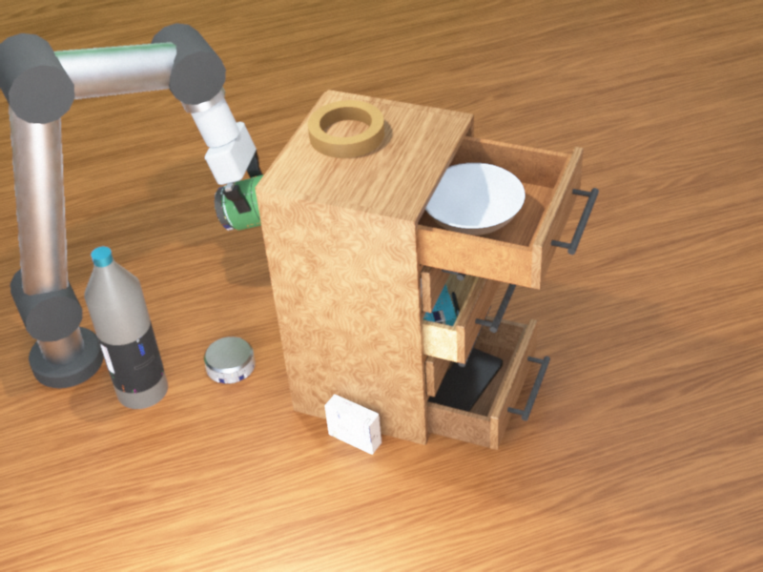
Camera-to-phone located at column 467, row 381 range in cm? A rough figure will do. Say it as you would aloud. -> one hundred eighty-eight centimetres
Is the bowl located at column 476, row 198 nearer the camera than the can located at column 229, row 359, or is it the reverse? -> the bowl
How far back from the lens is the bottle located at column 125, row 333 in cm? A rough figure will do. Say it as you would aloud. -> one hundred seventy-nine centimetres
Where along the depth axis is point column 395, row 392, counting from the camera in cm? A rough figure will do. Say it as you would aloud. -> one hundred seventy-six centimetres
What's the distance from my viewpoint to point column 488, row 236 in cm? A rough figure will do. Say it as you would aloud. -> one hundred sixty centimetres
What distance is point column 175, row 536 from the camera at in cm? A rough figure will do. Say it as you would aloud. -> one hundred seventy-two centimetres
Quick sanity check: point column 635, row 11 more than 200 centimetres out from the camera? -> yes
